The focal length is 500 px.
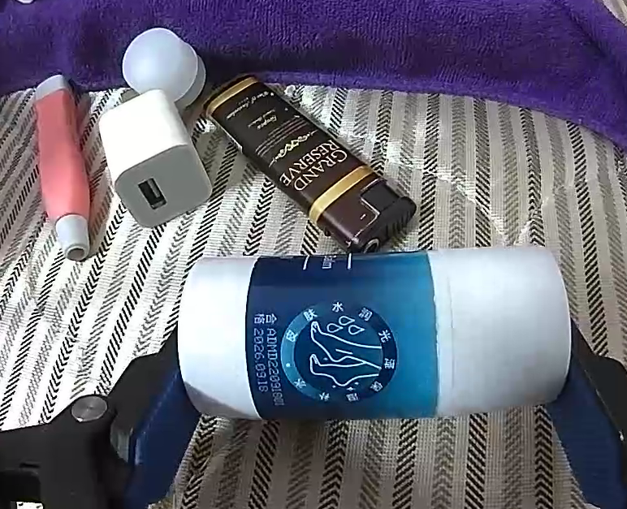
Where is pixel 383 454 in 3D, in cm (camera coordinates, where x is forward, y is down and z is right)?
(10.7, 4.6, 1.5)

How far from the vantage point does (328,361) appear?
89mm

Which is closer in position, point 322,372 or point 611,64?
point 322,372

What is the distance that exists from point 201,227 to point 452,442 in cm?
9.1

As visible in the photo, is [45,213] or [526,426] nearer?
[526,426]

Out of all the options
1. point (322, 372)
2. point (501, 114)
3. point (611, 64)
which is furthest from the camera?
point (501, 114)

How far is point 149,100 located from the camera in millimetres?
140

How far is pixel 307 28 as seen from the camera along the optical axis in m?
0.14

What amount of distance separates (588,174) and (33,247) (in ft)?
0.59

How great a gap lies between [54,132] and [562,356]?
16.9cm

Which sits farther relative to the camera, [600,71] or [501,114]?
[501,114]

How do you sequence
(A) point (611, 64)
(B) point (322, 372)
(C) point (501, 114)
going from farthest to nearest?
(C) point (501, 114), (A) point (611, 64), (B) point (322, 372)

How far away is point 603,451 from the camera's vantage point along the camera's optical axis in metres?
0.07

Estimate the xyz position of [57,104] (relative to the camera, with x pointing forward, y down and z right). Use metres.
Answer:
(0.166, -0.053, -0.099)

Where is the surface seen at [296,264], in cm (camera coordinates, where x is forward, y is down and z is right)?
(9.8, 0.2, -0.3)

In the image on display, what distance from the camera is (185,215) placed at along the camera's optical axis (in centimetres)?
14.9

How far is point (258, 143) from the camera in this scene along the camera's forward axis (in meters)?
0.15

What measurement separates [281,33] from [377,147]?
0.05 m

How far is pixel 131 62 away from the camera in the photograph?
0.14 metres

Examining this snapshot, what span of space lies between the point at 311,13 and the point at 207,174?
60 millimetres

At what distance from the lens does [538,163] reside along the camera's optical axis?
13.9cm

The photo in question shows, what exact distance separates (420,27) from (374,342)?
0.10 m

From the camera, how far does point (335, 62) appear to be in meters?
0.16
